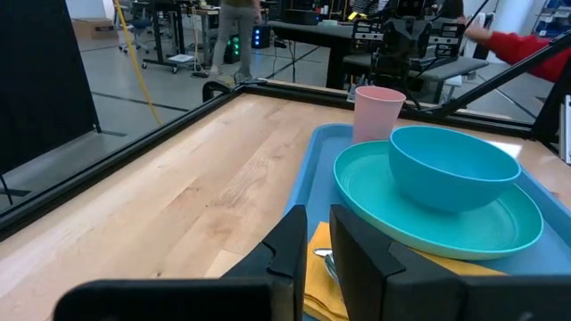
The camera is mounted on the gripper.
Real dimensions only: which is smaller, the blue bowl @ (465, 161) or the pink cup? The pink cup
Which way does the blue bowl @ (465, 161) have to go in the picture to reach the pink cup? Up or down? Up
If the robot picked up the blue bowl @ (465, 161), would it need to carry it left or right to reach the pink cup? Left
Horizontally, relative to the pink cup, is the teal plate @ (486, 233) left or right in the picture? Right
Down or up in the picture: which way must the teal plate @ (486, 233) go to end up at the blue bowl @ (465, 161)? Up
